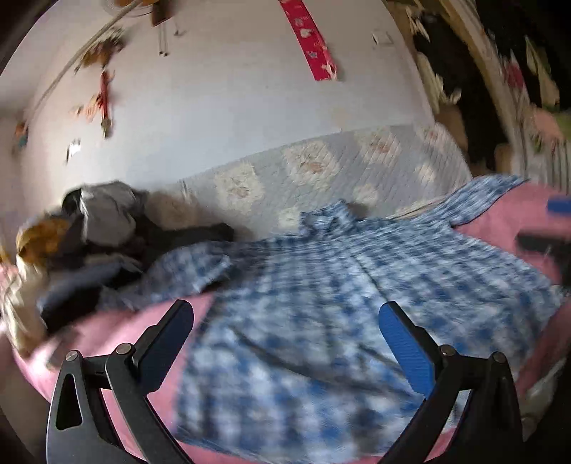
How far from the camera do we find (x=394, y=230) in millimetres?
582

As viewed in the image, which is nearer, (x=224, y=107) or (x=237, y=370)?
(x=237, y=370)

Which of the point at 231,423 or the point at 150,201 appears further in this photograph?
the point at 150,201

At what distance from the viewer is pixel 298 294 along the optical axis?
0.428 m

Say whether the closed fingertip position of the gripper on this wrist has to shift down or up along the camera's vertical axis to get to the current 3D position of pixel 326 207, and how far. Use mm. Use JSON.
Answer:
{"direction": "up", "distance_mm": 138}

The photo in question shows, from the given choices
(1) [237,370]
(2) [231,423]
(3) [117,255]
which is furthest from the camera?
(3) [117,255]

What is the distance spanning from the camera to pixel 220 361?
0.278m

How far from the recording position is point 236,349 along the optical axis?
0.981 feet

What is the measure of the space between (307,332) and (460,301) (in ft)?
0.815

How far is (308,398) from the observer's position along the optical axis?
20.0 centimetres

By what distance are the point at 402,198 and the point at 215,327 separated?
0.874 m

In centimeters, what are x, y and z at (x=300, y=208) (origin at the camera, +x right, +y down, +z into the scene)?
(7.1, -12.0, 90.5)

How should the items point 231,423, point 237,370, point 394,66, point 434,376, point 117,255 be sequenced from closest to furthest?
point 434,376 < point 231,423 < point 237,370 < point 117,255 < point 394,66

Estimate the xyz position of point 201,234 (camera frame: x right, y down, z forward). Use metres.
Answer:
(-0.287, -0.009, 0.738)

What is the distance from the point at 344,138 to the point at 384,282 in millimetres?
733

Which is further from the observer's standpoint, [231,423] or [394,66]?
[394,66]

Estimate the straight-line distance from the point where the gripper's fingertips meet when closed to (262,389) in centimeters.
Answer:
18.1

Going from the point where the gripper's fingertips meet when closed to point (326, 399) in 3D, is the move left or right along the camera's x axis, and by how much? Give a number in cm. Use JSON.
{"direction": "right", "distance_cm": 4.8}

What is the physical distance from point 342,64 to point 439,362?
4.138ft

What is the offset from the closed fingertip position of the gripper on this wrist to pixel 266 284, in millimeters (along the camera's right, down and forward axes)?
(-39, 73, 367)

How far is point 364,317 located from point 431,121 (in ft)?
3.883

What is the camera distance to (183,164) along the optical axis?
98.6cm

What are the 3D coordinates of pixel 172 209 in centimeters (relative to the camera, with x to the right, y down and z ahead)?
(-54.4, -13.7, 97.3)

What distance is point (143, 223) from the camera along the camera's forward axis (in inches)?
34.64

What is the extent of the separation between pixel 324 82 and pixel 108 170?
135.4 centimetres

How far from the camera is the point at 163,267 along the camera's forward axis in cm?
58.6

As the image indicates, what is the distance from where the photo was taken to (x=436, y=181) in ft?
2.696
